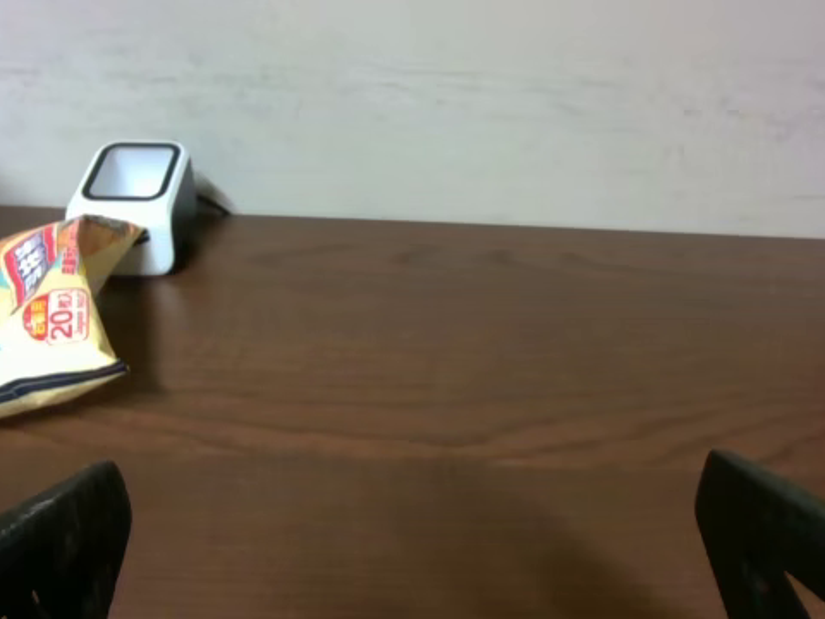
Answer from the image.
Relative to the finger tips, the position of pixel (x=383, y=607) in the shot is lower.
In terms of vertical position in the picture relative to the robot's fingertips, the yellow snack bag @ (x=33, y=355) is further up.
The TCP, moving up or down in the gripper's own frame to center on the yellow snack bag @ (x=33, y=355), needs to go 79 mm down.
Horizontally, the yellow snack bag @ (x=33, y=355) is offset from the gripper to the left.
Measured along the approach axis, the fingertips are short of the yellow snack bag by 192 mm.
